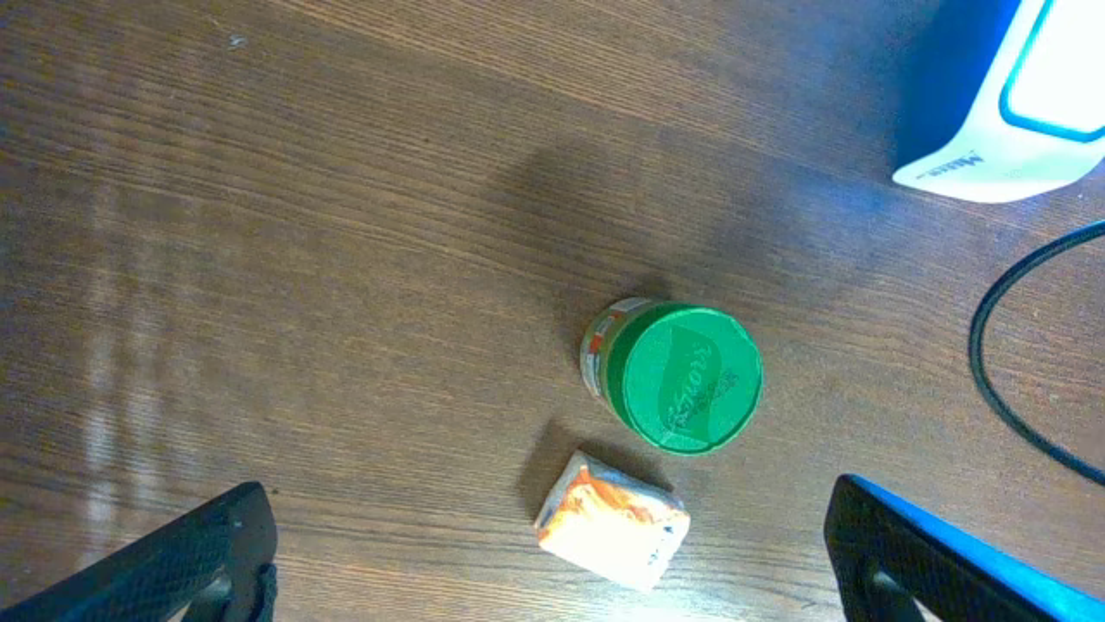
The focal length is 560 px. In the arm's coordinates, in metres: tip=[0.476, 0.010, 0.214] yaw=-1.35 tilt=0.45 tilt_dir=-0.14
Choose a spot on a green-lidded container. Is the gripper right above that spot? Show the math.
Green-lidded container: at (669, 355)
Going straight down, the gripper lands at: (484, 358)
Gap right in the image ≈ 0.075 m
Gap up in the image ≈ 0.011 m
Image right, in the arm's axes = (cos(yaw), sin(yaw)) = (cos(-1.35), sin(-1.35)) = (0.219, -0.976)
Image up, in the arm's axes = (-sin(yaw), cos(yaw)) = (0.976, 0.219)
Move = gap right * image right + gap up * image up = 0.075 * (0.219, -0.976) + 0.011 * (0.976, 0.219) = (0.027, -0.071) m
New position = tip + move = (0.476, 0.010) + (0.027, -0.071) = (0.503, -0.061) m
Distance to move = sqrt(0.027^2 + (-0.071)^2) = 0.076 m
Lined up (within 0.02 m)? 0.076 >= 0.02, so no
